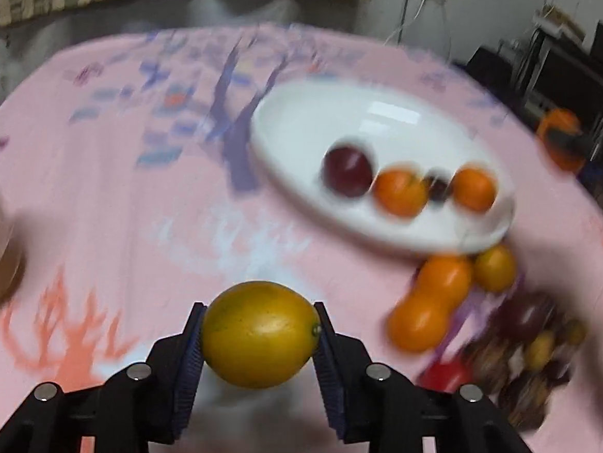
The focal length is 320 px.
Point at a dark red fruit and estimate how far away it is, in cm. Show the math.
Pixel: (347, 169)
Edges: (323, 162), (373, 179)
Apparent span = sqrt((373 - 323)^2 + (179 - 162)^2) = 53 px
Physical span: about 3.8 cm
Depth = focal length * physical span / apparent span = 320 * 3.8 / 53 = 22.9 cm
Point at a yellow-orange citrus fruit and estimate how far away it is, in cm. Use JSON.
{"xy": [259, 333], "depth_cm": 9.8}
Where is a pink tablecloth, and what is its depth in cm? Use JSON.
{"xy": [96, 215], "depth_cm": 21.4}
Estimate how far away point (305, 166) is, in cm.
26.3
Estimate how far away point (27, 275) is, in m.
0.174
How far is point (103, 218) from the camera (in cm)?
21.2
